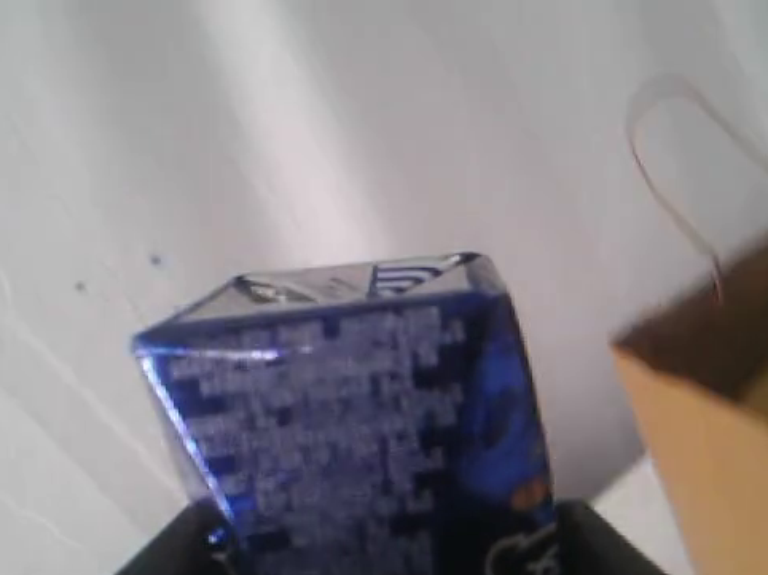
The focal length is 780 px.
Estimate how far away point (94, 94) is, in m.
0.56
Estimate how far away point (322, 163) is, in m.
0.60
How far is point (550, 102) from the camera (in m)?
0.61
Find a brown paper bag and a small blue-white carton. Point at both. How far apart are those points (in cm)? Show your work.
Brown paper bag: at (760, 462), depth ≈ 33.4 cm
Small blue-white carton: at (344, 414), depth ≈ 8.5 cm
Gap across the image ≈ 17.1 cm
Depth gap = 33.4 - 8.5 = 24.9 cm
Straight-line distance = √(gap across the image² + depth gap²) = √(17.1² + 24.9²) = 30.2 cm
